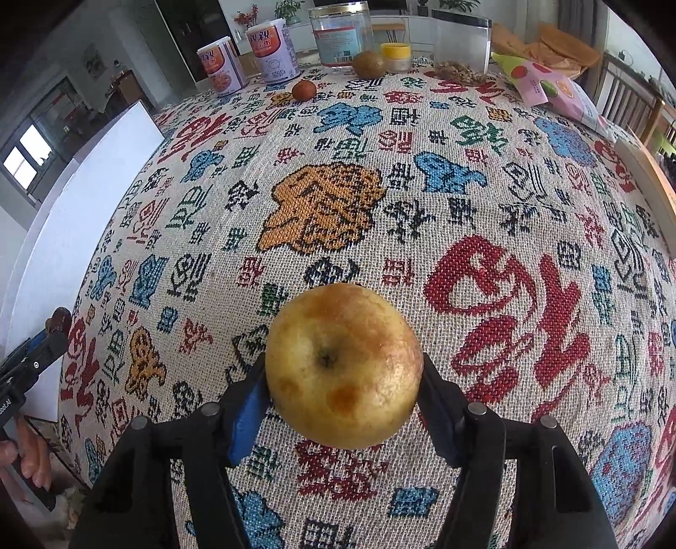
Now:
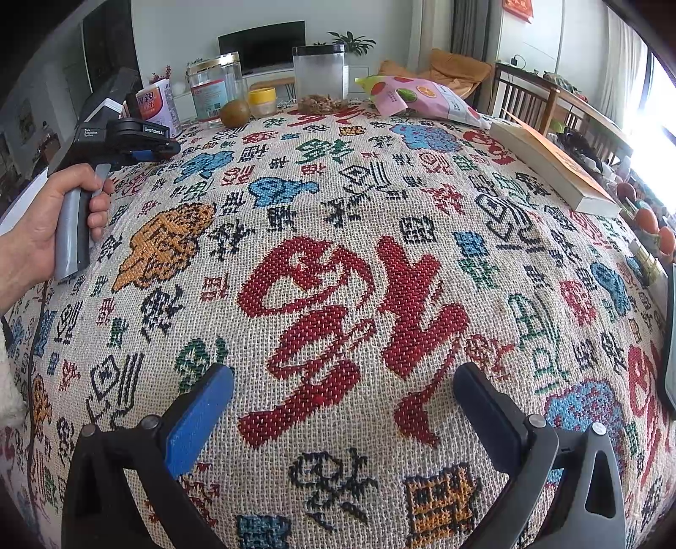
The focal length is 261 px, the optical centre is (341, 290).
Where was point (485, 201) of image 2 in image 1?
[617, 239]
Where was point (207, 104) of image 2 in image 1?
[335, 50]
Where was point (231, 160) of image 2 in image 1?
[381, 119]
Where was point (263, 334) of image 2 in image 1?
[451, 332]
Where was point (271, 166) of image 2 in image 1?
[431, 139]
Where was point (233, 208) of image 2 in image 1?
[402, 181]
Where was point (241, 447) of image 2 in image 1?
[417, 432]
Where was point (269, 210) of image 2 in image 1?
[450, 200]
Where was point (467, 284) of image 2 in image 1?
[594, 318]
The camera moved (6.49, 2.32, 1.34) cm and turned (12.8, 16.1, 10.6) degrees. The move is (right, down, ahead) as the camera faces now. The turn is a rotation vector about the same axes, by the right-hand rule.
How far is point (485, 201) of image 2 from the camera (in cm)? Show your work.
Match in image 1: (617, 239)
Lens distortion: too large to triangulate
Depth: about 17.0 cm
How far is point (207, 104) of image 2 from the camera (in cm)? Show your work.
Match in image 1: (335, 50)
Lens distortion: too large to triangulate
Depth: about 29.2 cm
